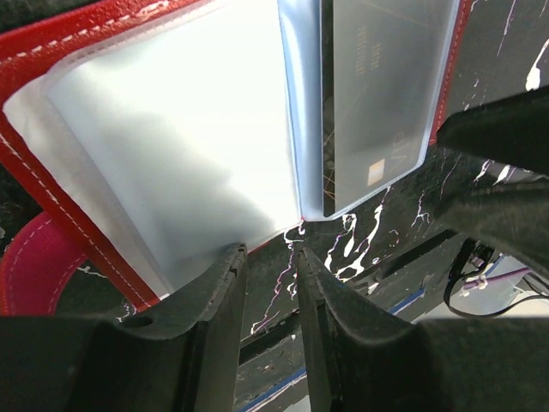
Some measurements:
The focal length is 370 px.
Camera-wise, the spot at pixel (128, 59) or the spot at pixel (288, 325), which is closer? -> spot at pixel (128, 59)
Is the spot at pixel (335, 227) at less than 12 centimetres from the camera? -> no
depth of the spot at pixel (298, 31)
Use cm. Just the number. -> 9.9
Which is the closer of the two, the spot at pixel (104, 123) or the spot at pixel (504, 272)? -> spot at pixel (104, 123)
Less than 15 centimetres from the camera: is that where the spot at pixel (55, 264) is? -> yes
